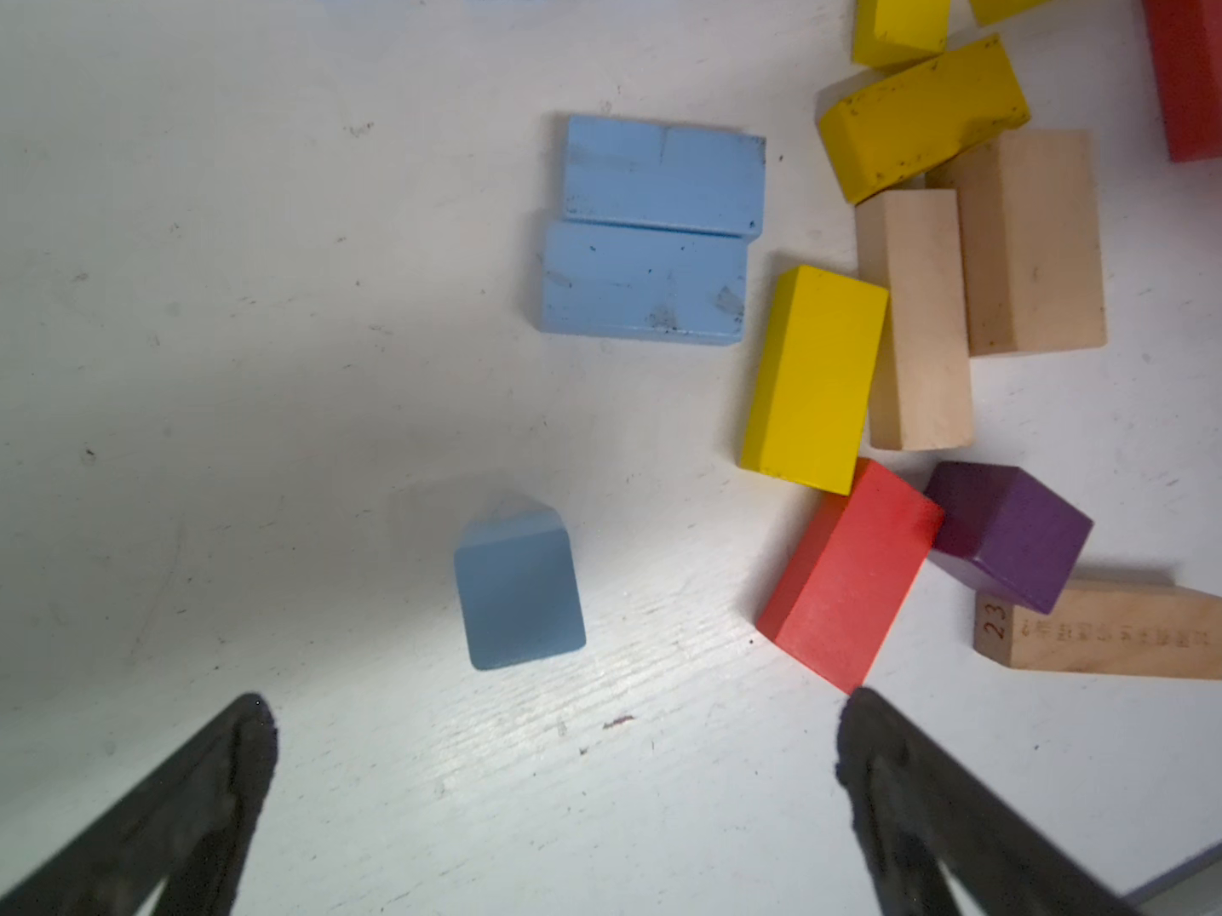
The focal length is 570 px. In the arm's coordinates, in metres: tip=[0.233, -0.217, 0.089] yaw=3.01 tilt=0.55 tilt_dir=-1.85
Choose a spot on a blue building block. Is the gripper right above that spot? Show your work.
Blue building block: at (514, 563)
Spot straight below the gripper: (541, 624)
Offset right in the image: about -0.007 m
Offset up in the image: about 0.014 m
Image right, in the arm's axes = (cos(yaw), sin(yaw)) = (cos(3.01), sin(3.01)) = (-0.991, 0.131)
Image up, in the arm's axes = (-sin(yaw), cos(yaw)) = (-0.131, -0.991)
Move = offset right * image right + offset up * image up = -0.007 * (-0.991, 0.131) + 0.014 * (-0.131, -0.991) = (0.005, -0.015) m
New position = tip + move = (0.233, -0.217) + (0.005, -0.015) = (0.238, -0.232) m
Length of the move = sqrt(0.005^2 + (-0.015)^2) = 0.016 m
Lined up (within 0.02 m)? 0.016 < 0.02, so yes
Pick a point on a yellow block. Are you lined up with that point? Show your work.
Yellow block: at (804, 432)
Spot straight below the gripper: (541, 624)
Offset right in the image: about 0.079 m
Offset up in the image: about 0.046 m
Image right, in the arm's axes = (cos(yaw), sin(yaw)) = (cos(3.01), sin(3.01)) = (-0.991, 0.131)
Image up, in the arm's axes = (-sin(yaw), cos(yaw)) = (-0.131, -0.991)
Move = offset right * image right + offset up * image up = 0.079 * (-0.991, 0.131) + 0.046 * (-0.131, -0.991) = (-0.084, -0.035) m
New position = tip + move = (0.233, -0.217) + (-0.084, -0.035) = (0.149, -0.252) m
Length of the move = sqrt((-0.084)^2 + (-0.035)^2) = 0.091 m
Lined up (within 0.02 m)? 0.091 >= 0.02, so no
